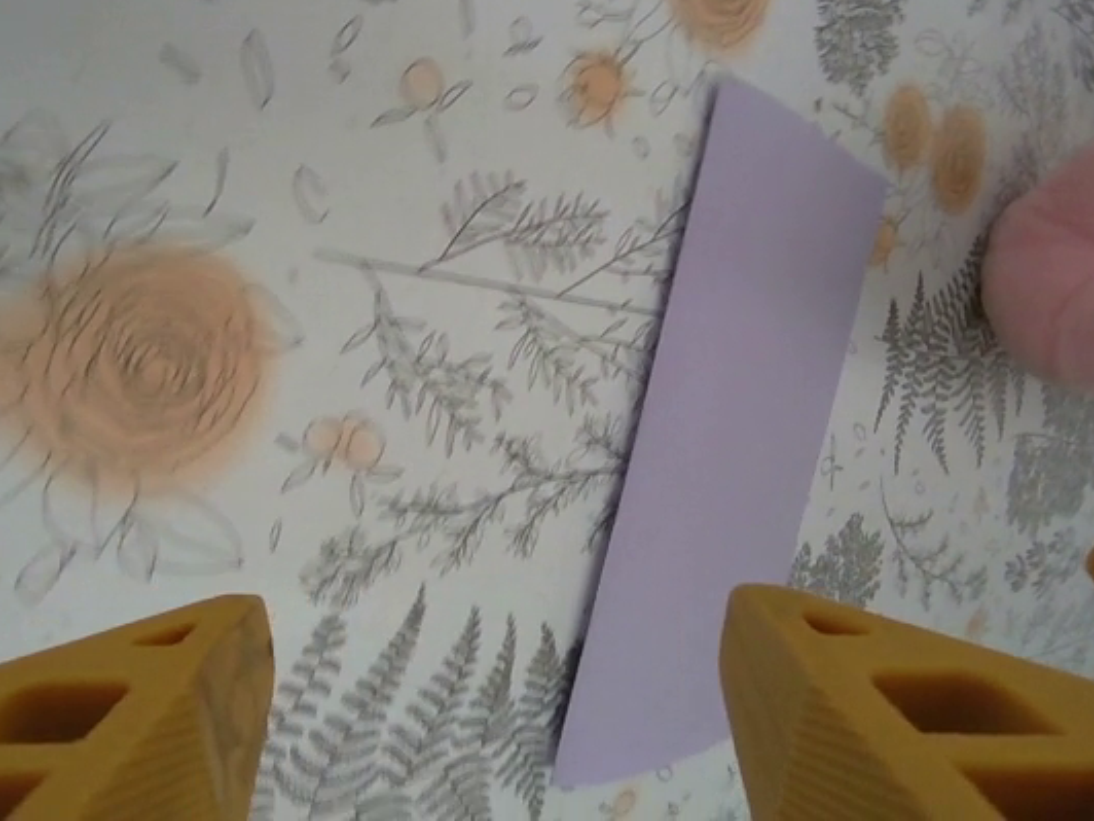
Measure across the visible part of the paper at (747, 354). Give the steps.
Physical size ~ 20.6 cm
Edges: (646, 770), (804, 121)
Apparent size = sqrt((804 - 646)**2 + (770 - 121)**2) = 668 px
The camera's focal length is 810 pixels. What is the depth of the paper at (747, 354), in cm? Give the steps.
Distance from the camera = focal length * physical size / apparent size = 810 * 20.6 / 668 = 25.0 cm
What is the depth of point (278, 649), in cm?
17.1
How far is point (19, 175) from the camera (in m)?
0.130
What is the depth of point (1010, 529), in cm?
38.6
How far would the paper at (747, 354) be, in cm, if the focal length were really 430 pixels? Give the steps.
Distance from the camera = focal length * physical size / apparent size = 430 * 20.6 / 668 = 13.3 cm
